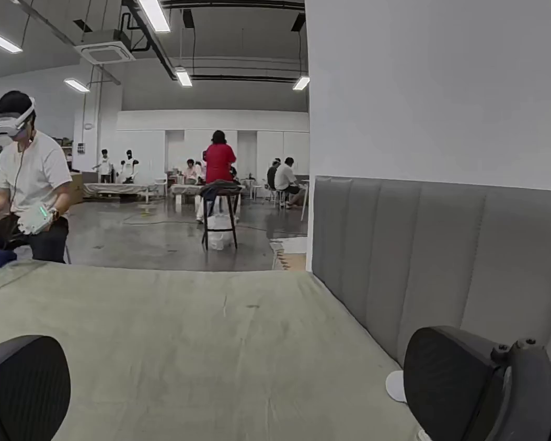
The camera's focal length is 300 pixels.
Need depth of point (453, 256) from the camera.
43.8 centimetres
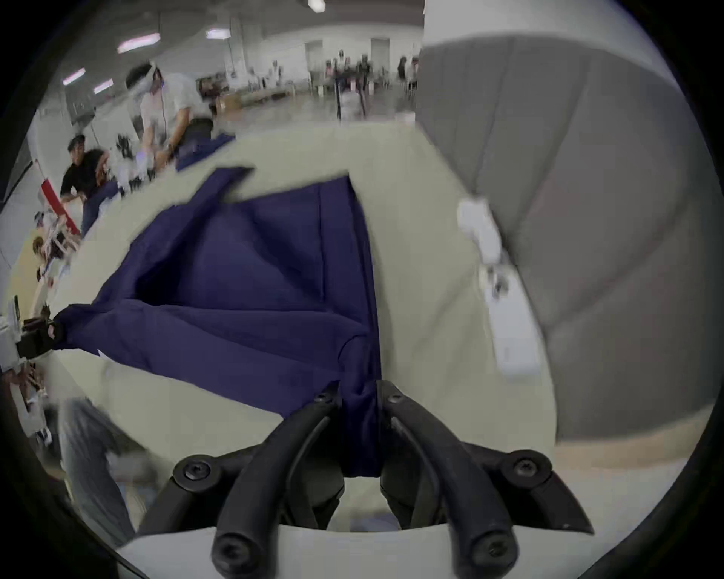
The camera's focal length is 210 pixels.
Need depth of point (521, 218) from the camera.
24.9 centimetres
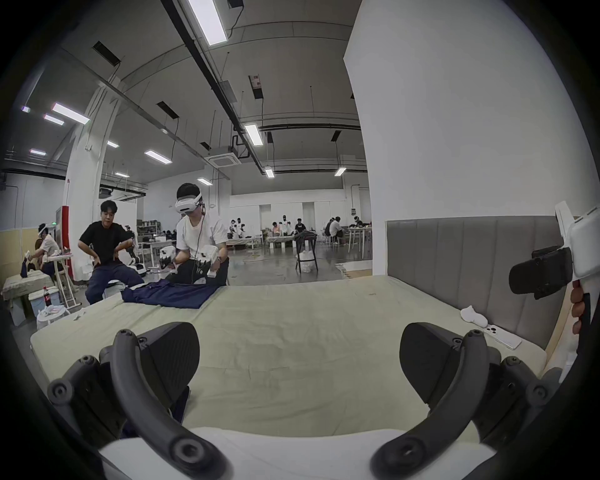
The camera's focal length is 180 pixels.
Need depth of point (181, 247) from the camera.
131.4 centimetres
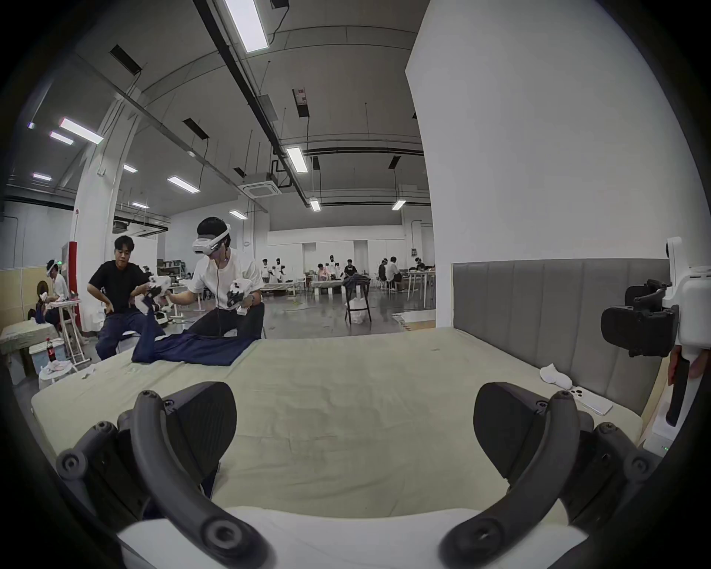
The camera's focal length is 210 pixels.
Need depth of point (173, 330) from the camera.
278.0 centimetres
